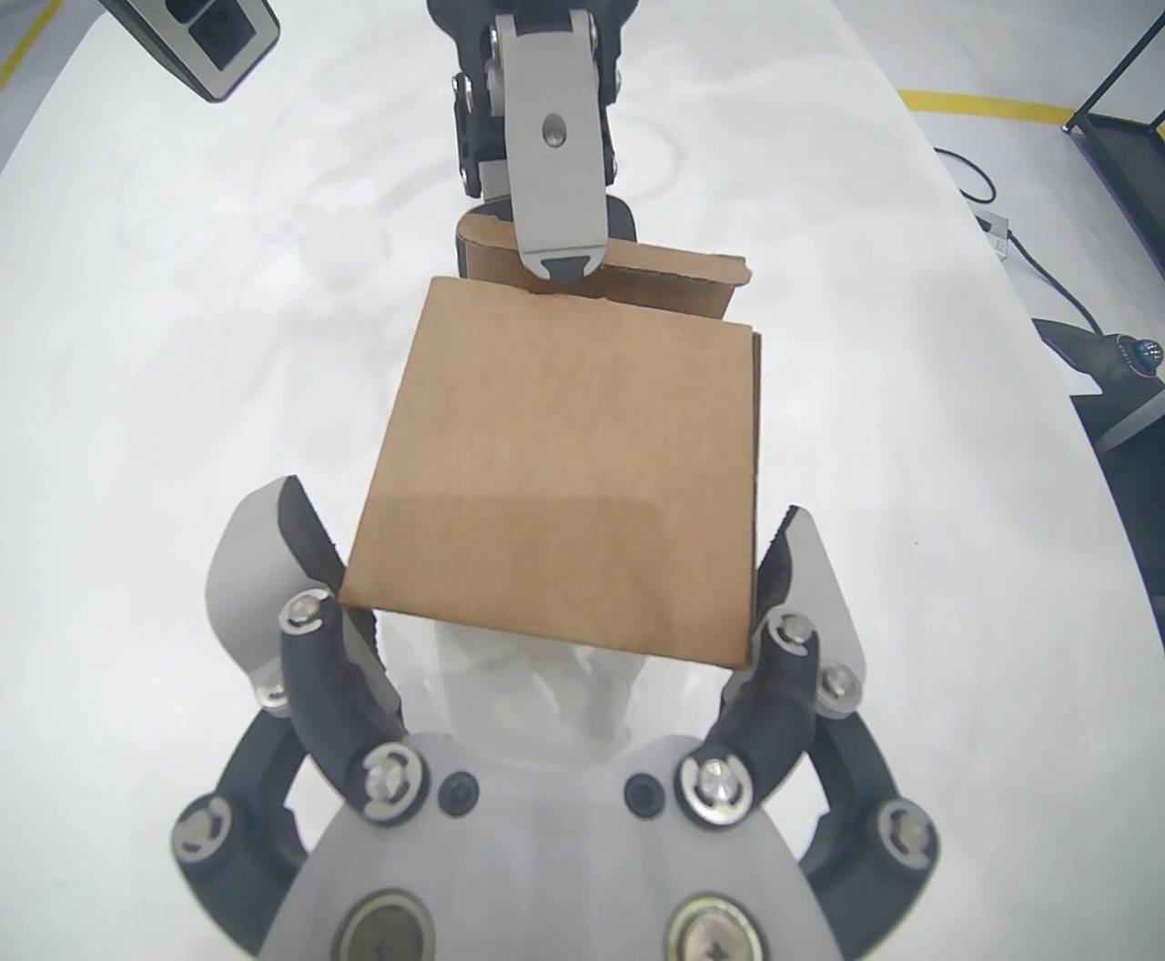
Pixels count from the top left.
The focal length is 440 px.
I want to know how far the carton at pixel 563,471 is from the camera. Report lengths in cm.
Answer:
9.4
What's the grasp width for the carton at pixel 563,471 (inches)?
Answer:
3.2
